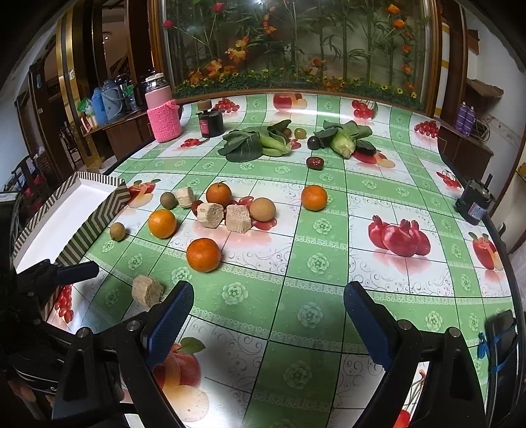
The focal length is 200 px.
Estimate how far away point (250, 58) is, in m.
0.918
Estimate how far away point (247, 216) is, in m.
0.213
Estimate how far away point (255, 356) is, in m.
0.129
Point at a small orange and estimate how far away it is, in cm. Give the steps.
Location: (203, 253)
Opposite edges: (203, 237), (203, 272)
Apparent span = 272 - 237 = 35 px
True span ≈ 3.1 cm
Depth = focal length · true span / apparent span = 200 · 3.1 / 35 = 17.7 cm
